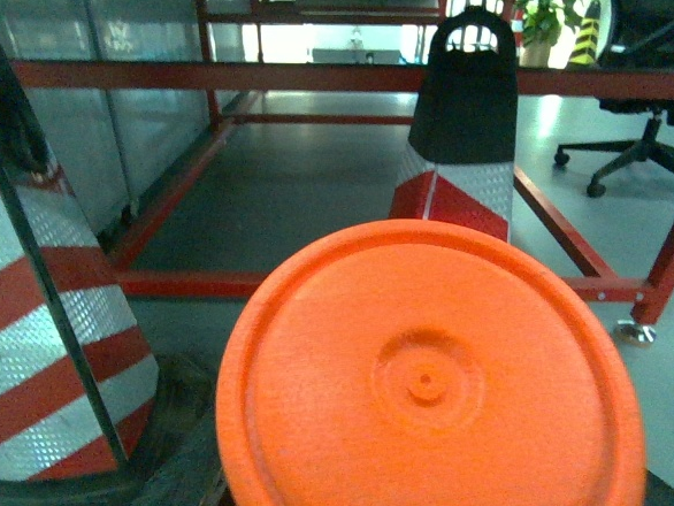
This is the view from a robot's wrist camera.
**what's the real distance the spot at pixel (590, 292) to the orange disc @ (430, 377)
[A] 1544 millimeters [B] 2301 millimeters [C] 1036 millimeters**
C

**Estimate the camera's range to the spot at pixel (120, 375).
[A] 2669 millimeters [B] 642 millimeters [C] 1309 millimeters**
B

**Taking depth into account, what's the distance between the spot at pixel (643, 284) and the spot at pixel (123, 154)?
[A] 2362 millimeters [B] 1373 millimeters**
B

**Between the spot at pixel (545, 359) and the spot at pixel (643, 284), which is further from where the shot was taken?
[A] the spot at pixel (643, 284) [B] the spot at pixel (545, 359)**
A

